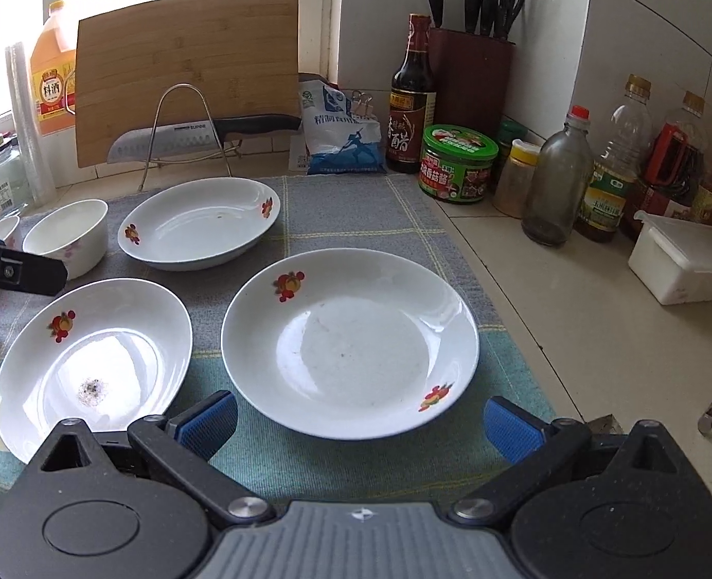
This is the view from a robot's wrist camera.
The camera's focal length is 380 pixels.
Q: Length of the straight line joining point <511, 64> and point <333, 577>? (Unit: inches) Round it. Leave out the unit.
A: 25
Q: Distance of point <511, 64> from the lens? (Unit: inches) Round it. Leave out the unit.
A: 19
Q: For this image, determine the depth of point <606, 338>. (Unit: inches) Round it. Leave out the unit.
A: 12
Q: Estimate the distance between the camera and point <376, 116>. (Unit: inches) Round it. Leave out the unit.
A: 21
Q: Any idea how far point <488, 367> is from point <438, 147>? (Unit: inches) Round it. Leave out the unit.
A: 12
Q: which one closer to camera, point <612, 29> or point <333, 577>?
A: point <333, 577>
